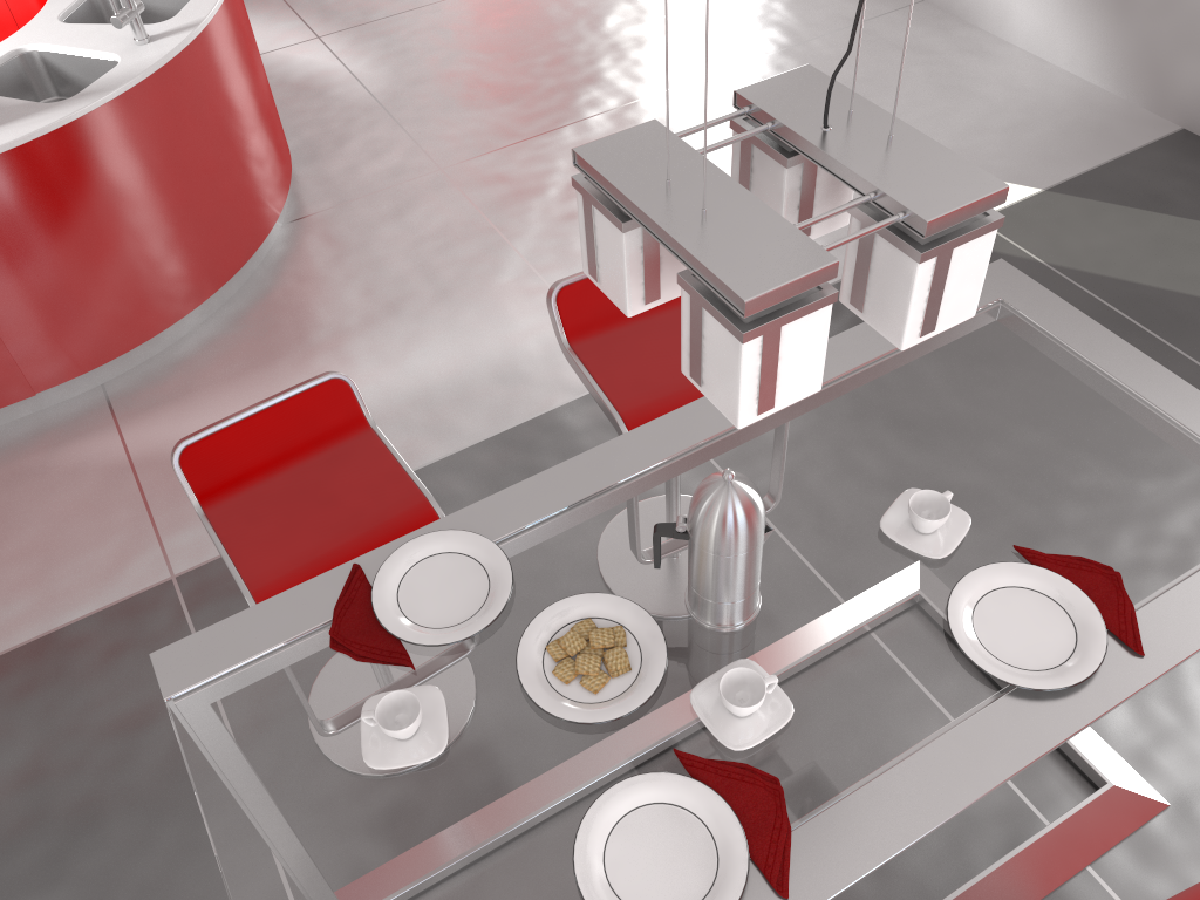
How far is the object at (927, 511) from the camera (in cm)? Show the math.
Endpoints: (926, 489), (926, 534)
Actual size ≈ 6.9 cm
Size in pixels = 534 - 489 = 45 px
Focal length ≈ 1040 px
Distance = focal length * actual size / size in pixels = 1040 * 6.9 / 45 = 159.5 cm
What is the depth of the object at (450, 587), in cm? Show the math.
Endpoints: (372, 587), (512, 587)
Actual size ≈ 21.3 cm
Size in pixels = 512 - 372 = 140 px
Distance = focal length * actual size / size in pixels = 1040 * 21.3 / 140 = 158.2 cm
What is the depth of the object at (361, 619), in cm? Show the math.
Endpoints: (354, 564), (410, 667)
Actual size ≈ 17.4 cm
Size in pixels = sqrt((410 - 354)^2 + (667 - 564)^2) = 117 px
Distance = focal length * actual size / size in pixels = 1040 * 17.4 / 117 = 154.7 cm
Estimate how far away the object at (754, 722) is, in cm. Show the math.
Endpoints: (703, 723), (776, 677)
Actual size ≈ 11.7 cm
Size in pixels = sqrt((776 - 703)^2 + (723 - 677)^2) = 86 px
Distance = focal length * actual size / size in pixels = 1040 * 11.7 / 86 = 141.5 cm
